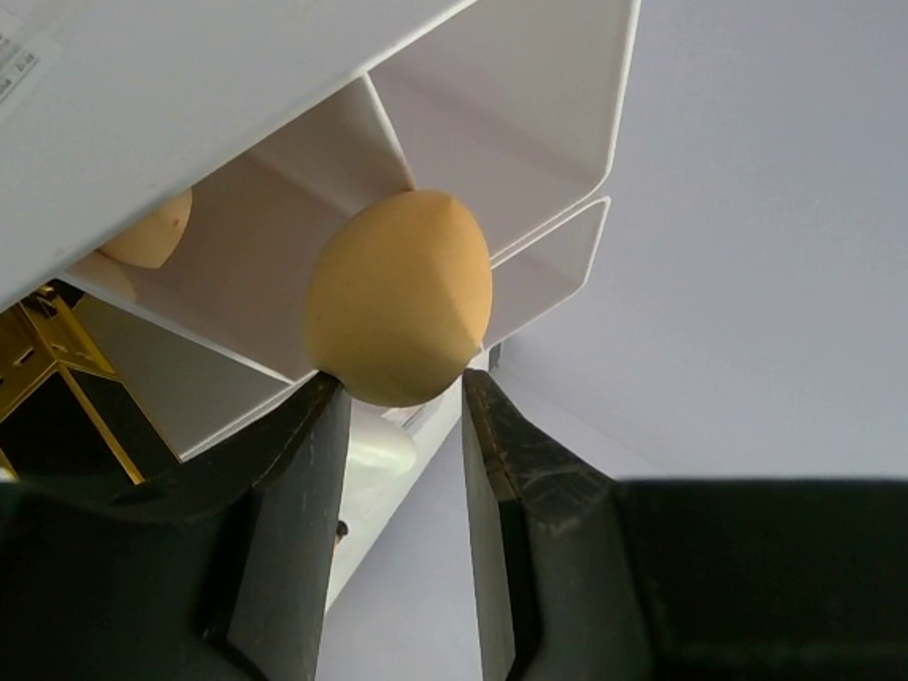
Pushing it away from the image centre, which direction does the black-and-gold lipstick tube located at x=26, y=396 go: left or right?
left
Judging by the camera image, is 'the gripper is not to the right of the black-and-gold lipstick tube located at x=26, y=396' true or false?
false
